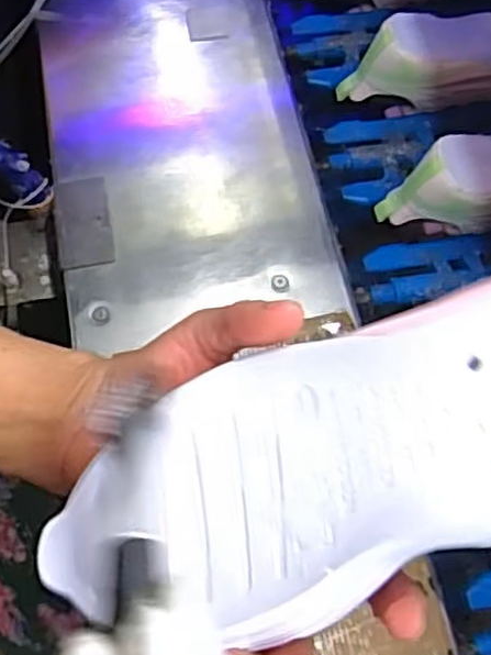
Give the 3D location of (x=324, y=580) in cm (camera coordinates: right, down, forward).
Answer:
(2.4, 7.5, 24.1)

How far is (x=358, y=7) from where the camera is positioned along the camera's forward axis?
0.763m

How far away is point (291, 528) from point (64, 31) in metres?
0.634

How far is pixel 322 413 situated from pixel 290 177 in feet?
1.419

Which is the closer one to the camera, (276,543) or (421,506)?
(421,506)

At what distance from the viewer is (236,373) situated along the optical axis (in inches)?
11.09

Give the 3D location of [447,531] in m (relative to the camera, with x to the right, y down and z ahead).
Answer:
(0.059, 0.058, 0.233)

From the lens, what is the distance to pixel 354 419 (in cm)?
25.9

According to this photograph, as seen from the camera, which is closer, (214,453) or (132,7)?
(214,453)

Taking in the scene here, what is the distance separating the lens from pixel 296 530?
26.2 centimetres

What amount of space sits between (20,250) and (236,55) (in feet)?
0.906

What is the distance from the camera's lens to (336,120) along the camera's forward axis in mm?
736

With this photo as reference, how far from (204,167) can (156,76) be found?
4.36 inches

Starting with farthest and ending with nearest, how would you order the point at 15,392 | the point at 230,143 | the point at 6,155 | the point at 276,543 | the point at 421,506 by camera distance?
the point at 230,143
the point at 6,155
the point at 15,392
the point at 276,543
the point at 421,506

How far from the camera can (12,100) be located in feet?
2.437

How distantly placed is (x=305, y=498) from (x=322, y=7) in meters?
0.640

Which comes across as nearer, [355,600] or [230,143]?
[355,600]

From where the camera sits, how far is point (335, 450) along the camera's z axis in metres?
0.262

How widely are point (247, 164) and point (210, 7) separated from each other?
7.19 inches

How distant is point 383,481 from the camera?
0.813 ft

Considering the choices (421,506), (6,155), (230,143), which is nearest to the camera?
(421,506)

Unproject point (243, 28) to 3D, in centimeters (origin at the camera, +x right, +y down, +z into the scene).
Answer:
(-0.2, -29.2, 70.9)

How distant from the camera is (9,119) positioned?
745 mm
